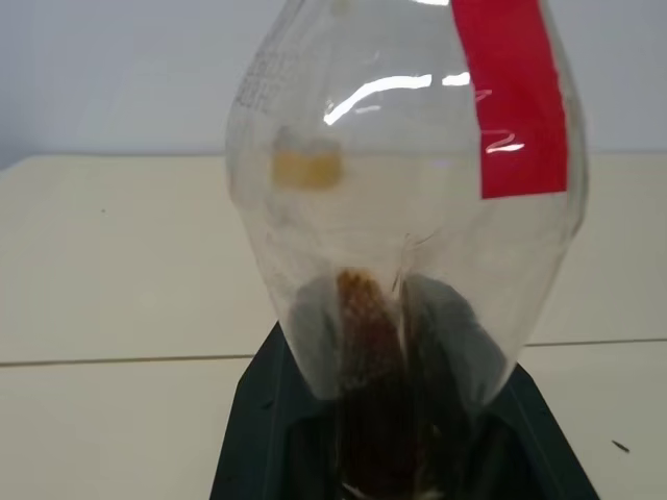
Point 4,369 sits 19.8 centimetres from the camera.
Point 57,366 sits 20.0 centimetres from the camera.
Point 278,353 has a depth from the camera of 7.1 centimetres.
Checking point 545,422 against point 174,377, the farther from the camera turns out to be point 174,377.
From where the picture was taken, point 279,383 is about 6.6 centimetres away.
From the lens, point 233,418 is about 6.2 centimetres away.
